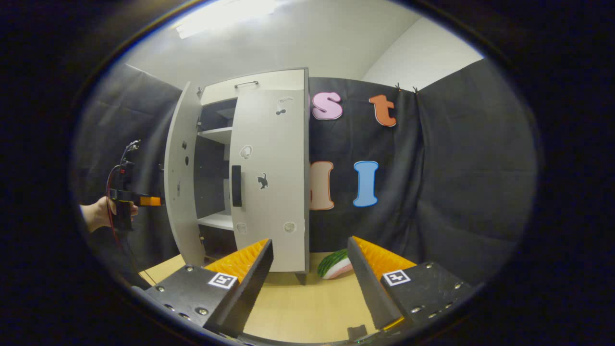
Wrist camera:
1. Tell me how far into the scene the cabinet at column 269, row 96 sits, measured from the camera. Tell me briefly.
It's roughly 19.7 inches from the lens.
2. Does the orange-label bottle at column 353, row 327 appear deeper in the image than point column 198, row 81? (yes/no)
I can't find the orange-label bottle in this picture.
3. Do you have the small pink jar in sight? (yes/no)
No
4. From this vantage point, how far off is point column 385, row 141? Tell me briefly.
Point column 385, row 141 sits about 33.9 inches away.
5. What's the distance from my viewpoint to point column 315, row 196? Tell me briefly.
Close to 33.9 inches.
